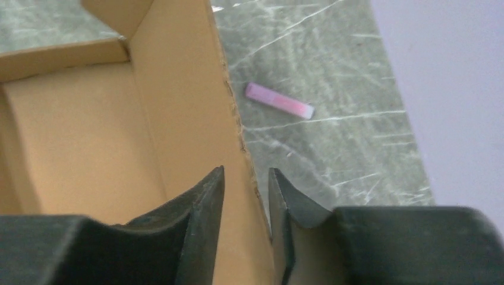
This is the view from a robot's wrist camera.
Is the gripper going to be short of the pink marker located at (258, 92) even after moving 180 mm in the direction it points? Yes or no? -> yes
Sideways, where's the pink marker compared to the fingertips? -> 7 mm to the right
